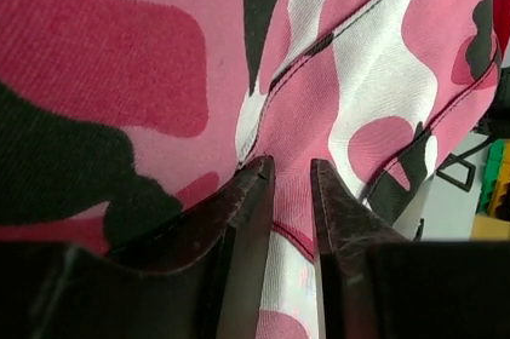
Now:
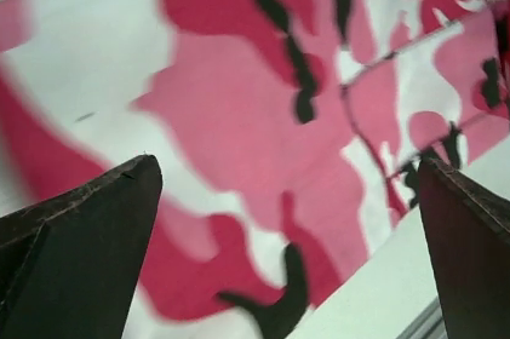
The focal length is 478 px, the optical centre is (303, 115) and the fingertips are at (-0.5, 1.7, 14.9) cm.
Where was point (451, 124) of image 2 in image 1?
[419, 126]
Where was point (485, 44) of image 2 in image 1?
out of view
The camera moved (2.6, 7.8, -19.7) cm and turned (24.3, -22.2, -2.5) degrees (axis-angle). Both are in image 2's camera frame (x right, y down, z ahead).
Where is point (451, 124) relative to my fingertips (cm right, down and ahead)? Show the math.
Same point in image 1: (419, 126)
Lens distortion: small
Without the rotation = (419, 126) rotated by (-24.3, 22.2, 2.5) degrees = (678, 387)
Shift in y = 387 - 124 = 263 px
Pixels from centre = 387 - 115 = 272 px
Depth = (focal length · move down - pixels from centre · move ahead) / shift = (478 · 7.8 - 272 · (-19.7)) / 263 = (3728.4 - (-5358.4)) / 263 = 9086.8 / 263 = 34.6 cm
Right of the camera = (x - centre x) · depth / focal length = (451 - 303) · 34.6 / 478 = 10.7 cm
Down from the camera = (y - centre y) · depth / focal length = (124 - 115) · 34.6 / 478 = 0.7 cm
Offset = (right, down, depth) - fingertips = (10.7, 0.7, 34.6) - (-0.5, 1.7, 14.9) = (11.2, -1.0, 19.7) cm
If I closed now, would that point be between the fingertips? no
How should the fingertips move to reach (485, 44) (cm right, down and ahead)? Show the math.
Same point in image 1: out of view, so can't triangulate
Depth by eye ≈ 35.4 cm
Right of the camera ≈ 13.6 cm
Down from the camera ≈ -5.4 cm
Offset = (right, down, depth) - fingertips = (13.6, -5.4, 35.4) - (-0.5, 1.7, 14.9) = (14.1, -7.1, 20.5) cm
If I closed now, would that point be between the fingertips? no
